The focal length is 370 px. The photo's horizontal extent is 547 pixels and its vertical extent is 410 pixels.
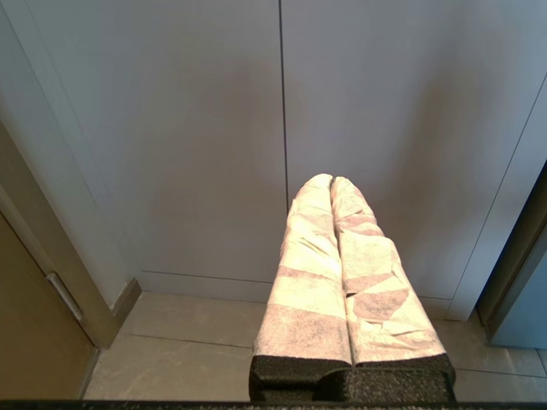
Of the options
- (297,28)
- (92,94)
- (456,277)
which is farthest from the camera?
(456,277)

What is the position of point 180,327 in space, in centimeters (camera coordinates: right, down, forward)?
(-27.4, 36.5, 113.6)

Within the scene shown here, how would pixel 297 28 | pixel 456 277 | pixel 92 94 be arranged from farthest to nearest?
pixel 456 277
pixel 92 94
pixel 297 28

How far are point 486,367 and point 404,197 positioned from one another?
0.553 m

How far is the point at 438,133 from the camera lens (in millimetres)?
722

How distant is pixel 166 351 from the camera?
3.536 ft

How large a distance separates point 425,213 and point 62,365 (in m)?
0.926

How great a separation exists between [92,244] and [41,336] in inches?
9.64

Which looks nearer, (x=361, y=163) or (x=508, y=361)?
(x=361, y=163)

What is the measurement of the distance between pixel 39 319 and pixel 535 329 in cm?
119.1

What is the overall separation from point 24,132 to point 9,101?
0.203ft

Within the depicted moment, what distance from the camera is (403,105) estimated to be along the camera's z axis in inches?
27.52

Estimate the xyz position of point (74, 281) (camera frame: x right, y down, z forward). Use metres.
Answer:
(-0.468, 0.179, 0.916)

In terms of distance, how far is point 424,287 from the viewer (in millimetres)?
1015

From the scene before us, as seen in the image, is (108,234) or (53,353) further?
(108,234)

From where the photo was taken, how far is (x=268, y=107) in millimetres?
751

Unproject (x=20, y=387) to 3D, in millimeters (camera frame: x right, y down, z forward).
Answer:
(-504, 365, 776)

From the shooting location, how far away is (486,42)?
60.5cm

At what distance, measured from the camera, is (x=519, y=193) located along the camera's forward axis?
0.776 meters

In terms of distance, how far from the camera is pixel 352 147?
77.7cm

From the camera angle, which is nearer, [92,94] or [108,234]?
[92,94]

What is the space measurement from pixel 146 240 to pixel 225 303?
318 millimetres

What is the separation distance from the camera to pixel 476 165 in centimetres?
75.2
